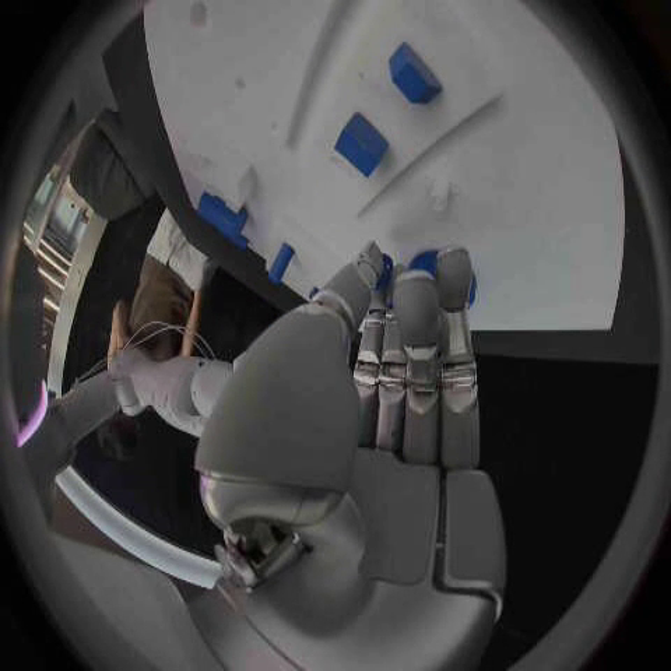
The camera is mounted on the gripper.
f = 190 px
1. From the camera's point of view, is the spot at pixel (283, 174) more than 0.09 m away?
Yep
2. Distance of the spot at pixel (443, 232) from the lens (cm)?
Estimated at 11.2 cm.
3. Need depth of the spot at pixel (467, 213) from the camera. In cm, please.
The spot at pixel (467, 213) sits about 9.1 cm away.
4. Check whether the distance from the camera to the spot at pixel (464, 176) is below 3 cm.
Nope
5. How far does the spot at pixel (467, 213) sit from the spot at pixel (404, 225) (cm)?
Just about 4.6 cm.
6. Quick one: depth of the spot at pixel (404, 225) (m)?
Somewhere near 0.126 m.
